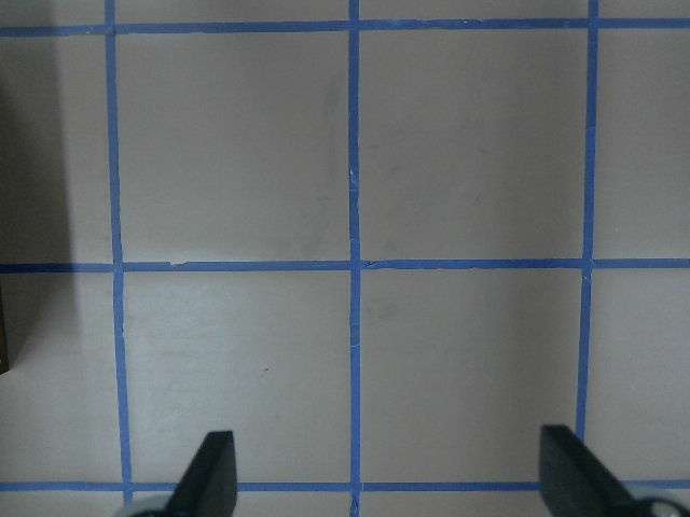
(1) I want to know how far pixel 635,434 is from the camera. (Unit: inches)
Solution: 20.8
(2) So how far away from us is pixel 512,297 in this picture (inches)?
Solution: 20.3
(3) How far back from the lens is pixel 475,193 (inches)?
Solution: 20.0
